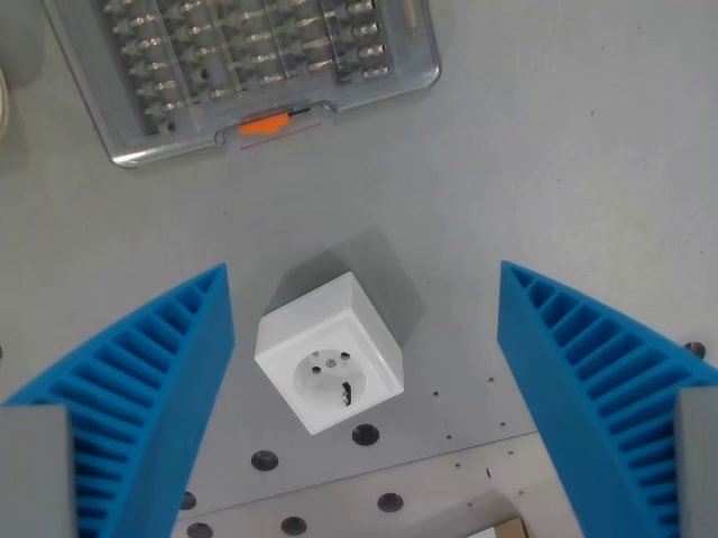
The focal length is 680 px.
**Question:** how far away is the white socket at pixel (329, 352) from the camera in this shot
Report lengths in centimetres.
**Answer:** Its depth is about 37.4 cm.

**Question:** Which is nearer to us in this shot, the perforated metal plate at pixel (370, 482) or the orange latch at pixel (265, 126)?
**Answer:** That would be the orange latch.

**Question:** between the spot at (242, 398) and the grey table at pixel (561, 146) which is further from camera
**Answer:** The spot at (242, 398).

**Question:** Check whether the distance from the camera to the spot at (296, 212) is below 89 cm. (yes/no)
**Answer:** Yes.

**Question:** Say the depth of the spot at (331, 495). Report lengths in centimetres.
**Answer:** Around 46.6 cm.

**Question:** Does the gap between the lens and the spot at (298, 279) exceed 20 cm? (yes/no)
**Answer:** Yes.

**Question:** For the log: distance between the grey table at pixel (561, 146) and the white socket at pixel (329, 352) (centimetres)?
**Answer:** Close to 16.7 cm.

